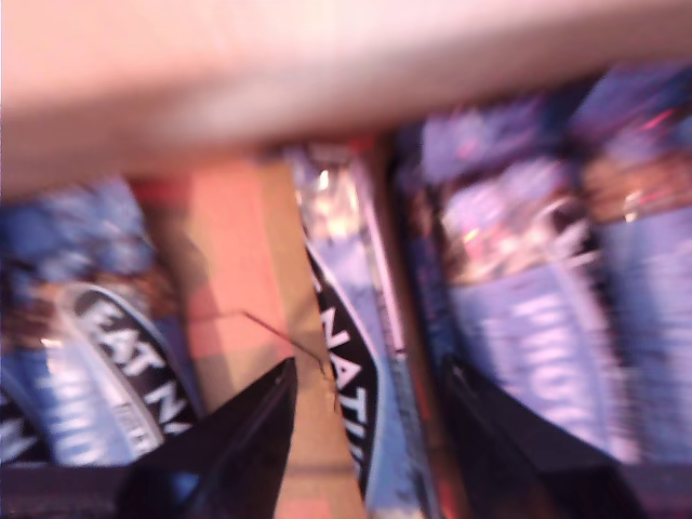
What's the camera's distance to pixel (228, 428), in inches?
roughly 3.6 inches
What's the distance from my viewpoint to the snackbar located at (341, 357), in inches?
roughly 4.8 inches
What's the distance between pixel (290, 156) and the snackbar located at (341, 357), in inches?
roughly 2.0 inches
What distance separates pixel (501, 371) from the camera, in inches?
roughly 4.6 inches
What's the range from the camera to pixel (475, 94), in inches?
roughly 4.5 inches
